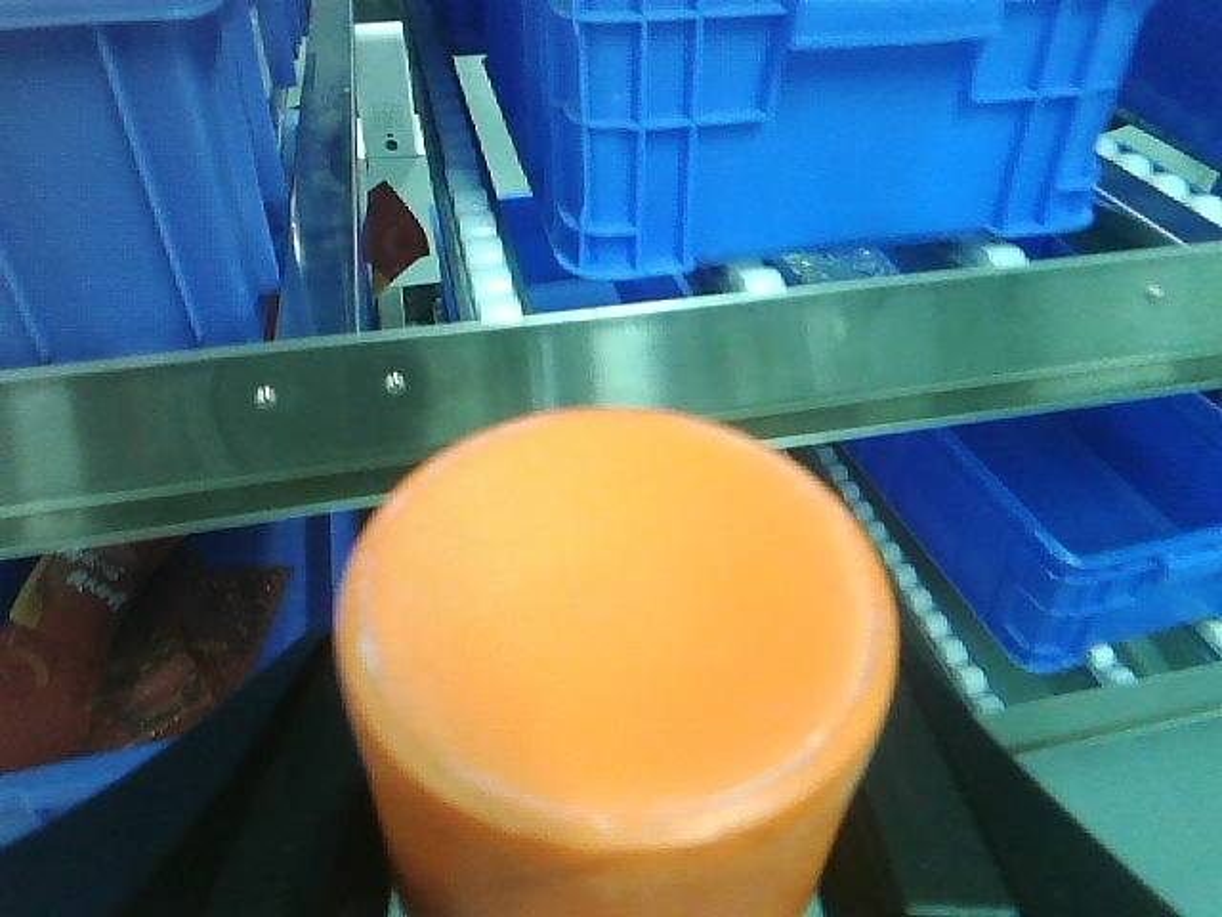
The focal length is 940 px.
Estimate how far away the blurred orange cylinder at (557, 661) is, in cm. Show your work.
True size ≈ 4.7 cm
Opposite edges: (337, 661), (898, 661)
Apparent size = 898 - 337 = 561 px
Distance from the camera = focal length * true size / apparent size = 940 * 4.7 / 561 = 7.9 cm
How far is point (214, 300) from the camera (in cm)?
43.9
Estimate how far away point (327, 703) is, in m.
0.10
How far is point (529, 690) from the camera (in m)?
0.07
